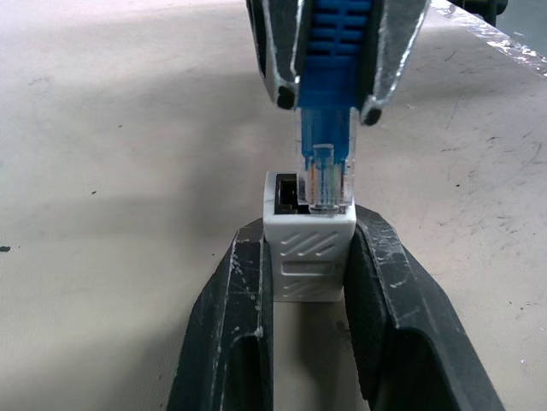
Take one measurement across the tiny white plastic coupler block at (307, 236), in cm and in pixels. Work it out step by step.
Physical size ≈ 2.0 cm
Edge pixels: (265, 236), (352, 236)
Apparent size = 352 - 265 = 87 px
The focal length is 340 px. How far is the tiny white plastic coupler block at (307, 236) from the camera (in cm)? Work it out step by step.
Depth = focal length * physical size / apparent size = 340 * 2.0 / 87 = 7.8 cm
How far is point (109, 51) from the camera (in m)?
0.20
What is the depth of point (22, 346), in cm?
8.5
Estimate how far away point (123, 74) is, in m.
0.18
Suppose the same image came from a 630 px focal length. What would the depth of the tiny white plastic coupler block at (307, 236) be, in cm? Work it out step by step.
Depth = focal length * physical size / apparent size = 630 * 2.0 / 87 = 14.5 cm
